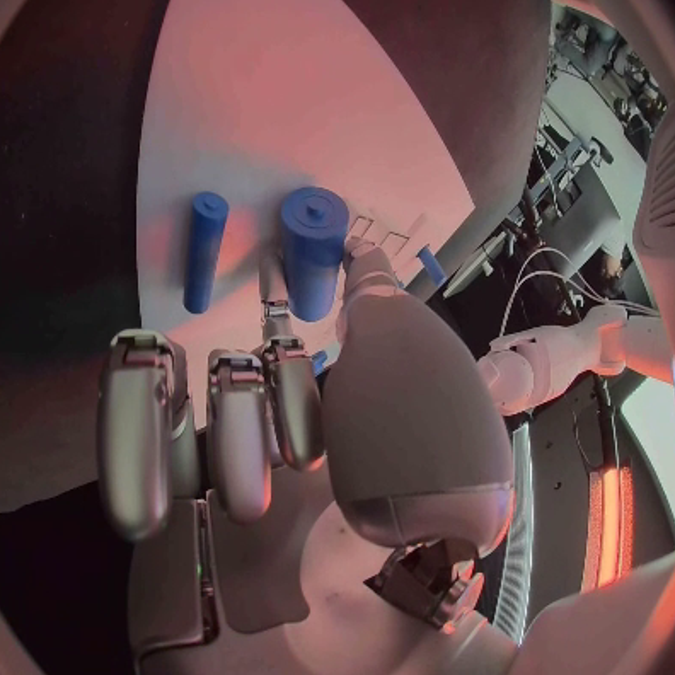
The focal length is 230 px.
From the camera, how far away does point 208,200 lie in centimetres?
7.2

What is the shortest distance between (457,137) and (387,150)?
0.083 metres

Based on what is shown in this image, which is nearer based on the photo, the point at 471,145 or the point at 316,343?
the point at 471,145

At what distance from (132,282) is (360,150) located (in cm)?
12.9

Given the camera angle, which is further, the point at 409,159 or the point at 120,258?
the point at 409,159

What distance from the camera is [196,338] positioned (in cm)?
14.3

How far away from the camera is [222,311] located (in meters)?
0.140

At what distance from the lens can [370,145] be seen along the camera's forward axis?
0.108 metres

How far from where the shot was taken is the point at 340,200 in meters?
0.109

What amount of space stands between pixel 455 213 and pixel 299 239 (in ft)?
0.851

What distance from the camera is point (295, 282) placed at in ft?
0.402

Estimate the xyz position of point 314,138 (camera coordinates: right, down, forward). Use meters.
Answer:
(-0.009, -0.071, 0.087)

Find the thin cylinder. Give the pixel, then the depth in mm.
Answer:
(203, 251), 78 mm

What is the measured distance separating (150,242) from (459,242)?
48.3cm

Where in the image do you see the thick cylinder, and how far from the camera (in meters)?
(312, 251), 0.105 meters

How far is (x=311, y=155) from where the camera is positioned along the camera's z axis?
0.094 m

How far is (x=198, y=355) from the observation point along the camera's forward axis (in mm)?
159

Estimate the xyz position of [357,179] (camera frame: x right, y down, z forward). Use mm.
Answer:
(12, -75, 123)

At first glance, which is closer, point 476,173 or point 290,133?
point 290,133
